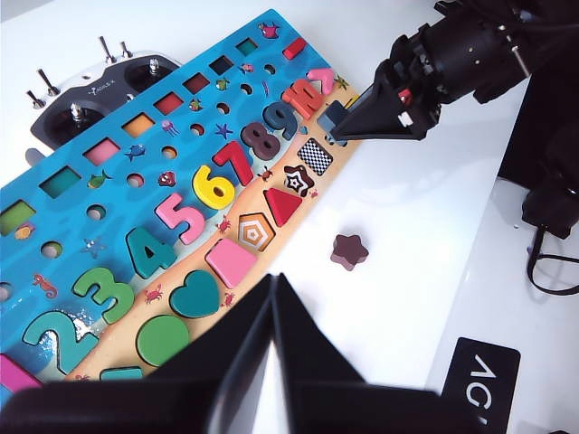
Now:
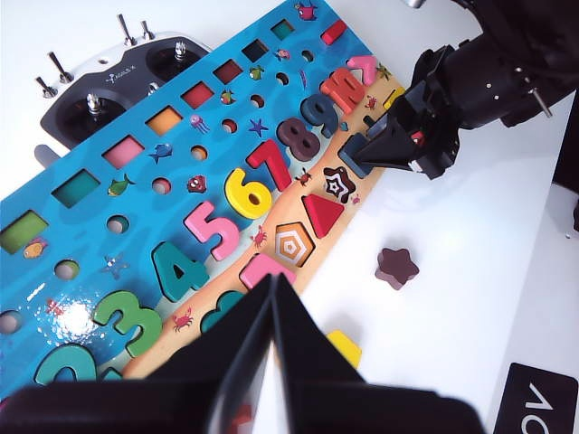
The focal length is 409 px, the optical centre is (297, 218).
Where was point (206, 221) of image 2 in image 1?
[175, 210]
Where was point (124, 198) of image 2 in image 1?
[102, 190]
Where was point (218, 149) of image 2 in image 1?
[187, 149]
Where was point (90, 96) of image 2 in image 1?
[73, 105]
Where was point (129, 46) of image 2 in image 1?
[110, 64]
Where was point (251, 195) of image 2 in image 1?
[215, 188]
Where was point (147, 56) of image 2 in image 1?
[125, 72]
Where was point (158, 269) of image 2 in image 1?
[132, 251]
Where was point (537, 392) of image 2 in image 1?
[482, 363]
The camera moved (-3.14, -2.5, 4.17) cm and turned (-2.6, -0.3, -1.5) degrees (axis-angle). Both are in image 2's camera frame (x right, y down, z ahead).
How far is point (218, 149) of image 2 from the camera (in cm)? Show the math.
Match in image 1: (187, 149)
Lens distortion: small
Without the rotation = (187, 149) rotated by (2.6, 0.3, 1.5) degrees = (190, 127)
Disparity in x = 190 - 218 = -28 px
Pixels from centre = 190 - 297 = -107 px
Depth = (focal length * move right - pixels from centre * move ahead) / disparity = (409 * (-3.14) - (-107) * 4.17) / (-28) = (-1284.26 - (-446.19)) / (-28) = -838.07 / (-28) = 29.9 cm
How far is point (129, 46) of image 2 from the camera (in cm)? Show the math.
Match in image 1: (110, 64)
Lens distortion: small
Without the rotation = (110, 64) rotated by (2.6, 0.3, 1.5) degrees = (114, 38)
Disparity in x = 114 - 129 = -15 px
Pixels from centre = 114 - 297 = -183 px
Depth = (focal length * move right - pixels from centre * move ahead) / disparity = (409 * (-3.14) - (-183) * 4.17) / (-15) = (-1284.26 - (-763.11)) / (-15) = -521.15 / (-15) = 34.7 cm
